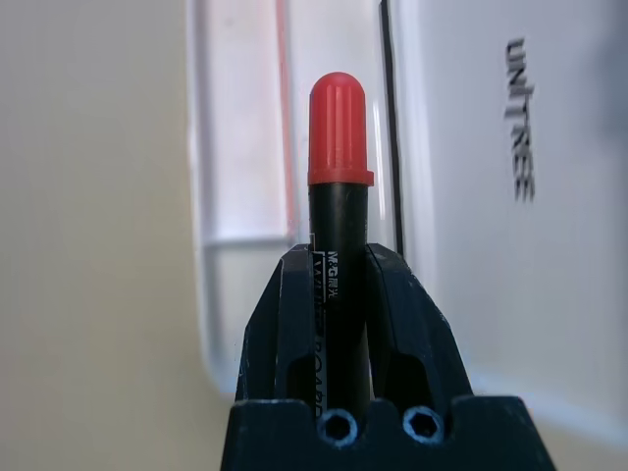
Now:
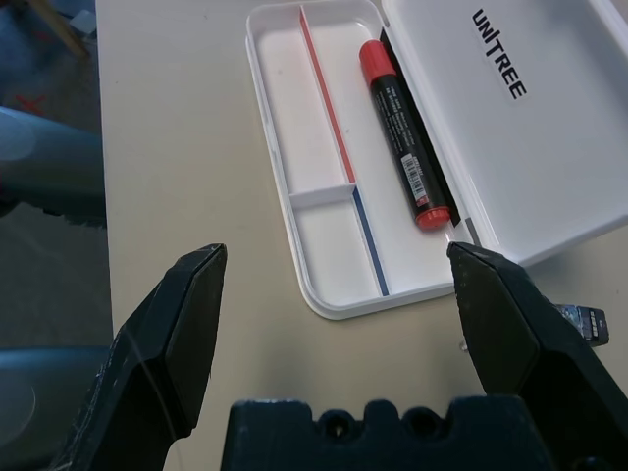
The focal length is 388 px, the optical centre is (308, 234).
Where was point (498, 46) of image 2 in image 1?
[524, 111]
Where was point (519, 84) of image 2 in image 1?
[529, 180]
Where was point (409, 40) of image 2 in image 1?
[417, 24]
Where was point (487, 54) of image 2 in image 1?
[506, 115]
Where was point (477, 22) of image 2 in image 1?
[511, 57]
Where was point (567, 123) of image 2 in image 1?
[567, 273]
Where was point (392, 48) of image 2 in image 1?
[391, 27]
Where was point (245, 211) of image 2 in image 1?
[149, 236]
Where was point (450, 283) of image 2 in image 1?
hidden
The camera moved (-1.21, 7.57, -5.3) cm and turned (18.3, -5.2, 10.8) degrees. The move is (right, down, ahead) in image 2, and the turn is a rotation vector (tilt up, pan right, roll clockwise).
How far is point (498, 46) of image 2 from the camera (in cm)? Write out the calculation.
Same point in image 1: (524, 111)
Lens distortion: small
With the camera's turn undone = (524, 111) rotated by (-18.3, 5.2, -10.8) degrees = (541, 195)
Parallax in y = 195 − 46 = 149 px
Pixels from centre = 195 − 234 = -39 px
Depth = (focal length × move down − pixels from centre × move ahead) ÷ parallax = (388 × 7.57 − (-39) × (-5.3)) ÷ 149 = (2937.16 − 206.7) ÷ 149 = 2730.46 ÷ 149 = 18.3 cm
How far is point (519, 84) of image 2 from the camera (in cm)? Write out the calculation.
Same point in image 1: (529, 180)
Lens distortion: small
With the camera's turn undone = (529, 180) rotated by (-18.3, 5.2, -10.8) degrees = (572, 259)
Parallax in y = 259 − 84 = 175 px
Pixels from centre = 259 − 234 = 25 px
Depth = (focal length × move down − pixels from centre × move ahead) ÷ parallax = (388 × 7.57 − 25 × (-5.3)) ÷ 175 = (2937.16 − (-132.5)) ÷ 175 = 3069.66 ÷ 175 = 17.5 cm
